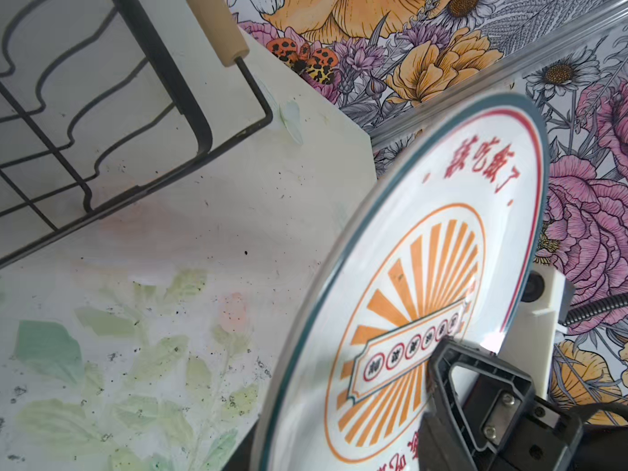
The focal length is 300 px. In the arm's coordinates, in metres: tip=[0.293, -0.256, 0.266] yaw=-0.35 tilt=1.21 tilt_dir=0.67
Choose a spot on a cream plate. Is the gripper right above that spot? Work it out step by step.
Cream plate: at (420, 276)
Where the gripper would land: (329, 436)
Error right in the image ~ 0.014 m
Error up in the image ~ 0.049 m
Image right, in the arm's axes = (cos(yaw), sin(yaw)) = (cos(-0.35), sin(-0.35)) = (0.939, -0.343)
Image up, in the arm's axes = (-sin(yaw), cos(yaw)) = (0.343, 0.939)
Move = error right * image right + error up * image up = 0.014 * (0.939, -0.343) + 0.049 * (0.343, 0.939) = (0.030, 0.041) m
New position = tip + move = (0.293, -0.256) + (0.030, 0.041) = (0.323, -0.215) m
Length of the move = sqrt(0.030**2 + 0.041**2) = 0.051 m
Lined up (within 0.02 m)? 0.051 >= 0.02, so no
